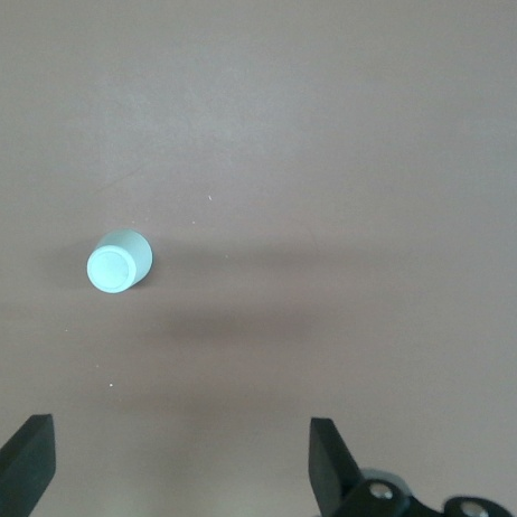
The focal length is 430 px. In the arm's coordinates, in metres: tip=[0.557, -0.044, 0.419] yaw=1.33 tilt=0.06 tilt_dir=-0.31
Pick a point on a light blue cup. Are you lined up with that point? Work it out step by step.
Light blue cup: at (121, 257)
Spot straight below the gripper: (205, 258)
Offset right in the picture ≈ -0.093 m
Offset up in the picture ≈ 0.015 m
Picture right, in the arm's axes = (cos(yaw), sin(yaw)) = (cos(1.33), sin(1.33)) = (0.238, 0.971)
Picture up, in the arm's axes = (-sin(yaw), cos(yaw)) = (-0.971, 0.238)
Move = offset right × picture right + offset up × picture up = -0.093 × (0.238, 0.971) + 0.015 × (-0.971, 0.238) = (-0.037, -0.087) m
New position = tip + move = (0.557, -0.044) + (-0.037, -0.087) = (0.520, -0.131) m
Length of the move = √((-0.037)² + (-0.087)²) = 0.095 m
Lined up (within 0.02 m)? 0.095 ≥ 0.02, so no
